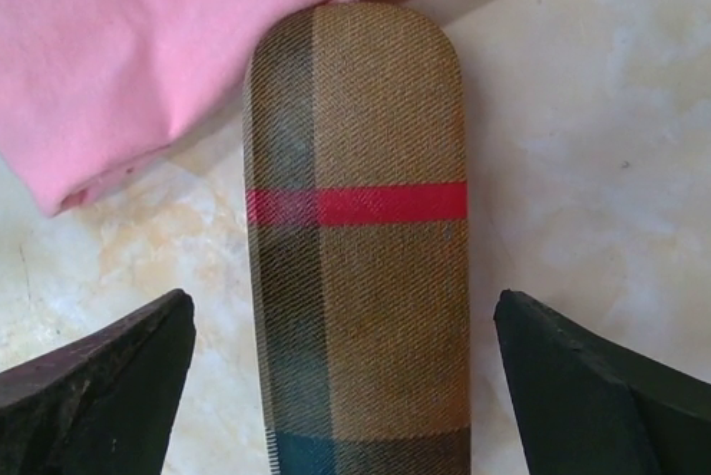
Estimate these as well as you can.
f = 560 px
Are the gripper and the cloth at pixel [96, 9] aligned to within 2 inches? Answer yes or no. no
What is the distance that the fingertips are from the brown plaid case at pixel [354, 114] in inches? The fingertips are 1.9 inches from the brown plaid case at pixel [354, 114].
